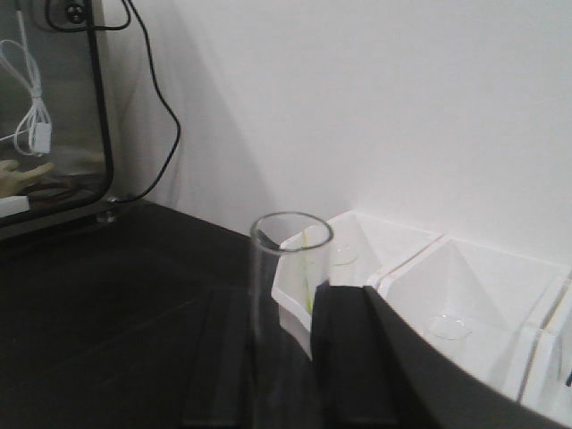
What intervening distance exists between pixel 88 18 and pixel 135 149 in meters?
0.336

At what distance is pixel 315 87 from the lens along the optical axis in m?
0.734

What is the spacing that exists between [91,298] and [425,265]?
494 mm

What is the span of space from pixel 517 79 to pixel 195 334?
571mm

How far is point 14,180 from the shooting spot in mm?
901

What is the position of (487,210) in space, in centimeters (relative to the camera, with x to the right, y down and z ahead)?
(27.1, 1.2, 60.1)

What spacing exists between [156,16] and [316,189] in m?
0.530

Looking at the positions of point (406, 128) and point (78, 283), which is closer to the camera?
point (406, 128)

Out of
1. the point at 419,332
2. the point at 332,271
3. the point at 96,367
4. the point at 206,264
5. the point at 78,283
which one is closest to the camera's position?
the point at 96,367

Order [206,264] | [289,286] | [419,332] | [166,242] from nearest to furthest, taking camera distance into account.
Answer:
[289,286], [419,332], [206,264], [166,242]

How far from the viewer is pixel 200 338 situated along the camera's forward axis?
0.092 meters

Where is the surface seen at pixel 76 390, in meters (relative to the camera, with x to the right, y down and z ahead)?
(-0.234, 0.210, 0.493)

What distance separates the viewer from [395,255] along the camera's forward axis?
0.693m

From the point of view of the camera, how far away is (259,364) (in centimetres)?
9.8

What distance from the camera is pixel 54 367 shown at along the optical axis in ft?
1.734

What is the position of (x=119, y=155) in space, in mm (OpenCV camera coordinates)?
(-379, -105, 1000)

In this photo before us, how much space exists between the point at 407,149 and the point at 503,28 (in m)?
0.196

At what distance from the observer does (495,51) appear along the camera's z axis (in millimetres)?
553

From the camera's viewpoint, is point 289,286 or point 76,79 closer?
point 289,286

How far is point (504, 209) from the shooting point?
0.586 meters

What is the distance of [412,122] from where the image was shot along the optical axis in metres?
0.641

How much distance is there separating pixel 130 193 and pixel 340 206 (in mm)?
559

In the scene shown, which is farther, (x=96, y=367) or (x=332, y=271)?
(x=332, y=271)
